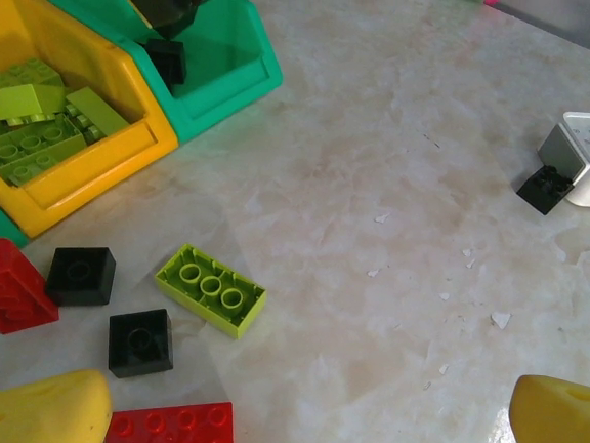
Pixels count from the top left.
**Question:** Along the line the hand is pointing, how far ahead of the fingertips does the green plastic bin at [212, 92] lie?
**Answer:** 0.27 meters

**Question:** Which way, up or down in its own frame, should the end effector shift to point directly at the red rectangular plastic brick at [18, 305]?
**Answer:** down

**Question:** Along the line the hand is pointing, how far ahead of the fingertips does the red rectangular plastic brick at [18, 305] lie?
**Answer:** 0.12 meters

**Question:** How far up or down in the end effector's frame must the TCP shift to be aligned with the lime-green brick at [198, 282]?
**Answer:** down 0.06 meters

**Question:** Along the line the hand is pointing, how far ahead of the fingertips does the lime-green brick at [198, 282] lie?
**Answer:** 0.15 meters

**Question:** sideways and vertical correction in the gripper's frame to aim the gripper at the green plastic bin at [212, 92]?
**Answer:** left 0.08 meters / up 0.04 meters

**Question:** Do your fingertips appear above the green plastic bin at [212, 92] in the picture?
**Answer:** no

